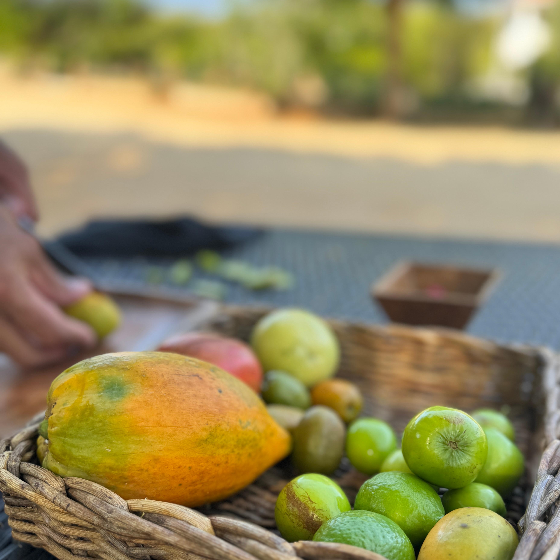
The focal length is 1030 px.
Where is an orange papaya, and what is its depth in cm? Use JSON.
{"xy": [159, 427], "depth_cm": 64.2}
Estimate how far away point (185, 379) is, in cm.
66.8
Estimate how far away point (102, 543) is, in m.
0.628
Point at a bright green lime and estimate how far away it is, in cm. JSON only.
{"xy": [369, 534], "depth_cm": 60.6}
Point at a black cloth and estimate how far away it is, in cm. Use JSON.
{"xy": [154, 237], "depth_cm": 155.6}
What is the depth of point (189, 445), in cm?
65.1
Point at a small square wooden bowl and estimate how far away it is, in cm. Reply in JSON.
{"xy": [432, 293], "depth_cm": 106.6}
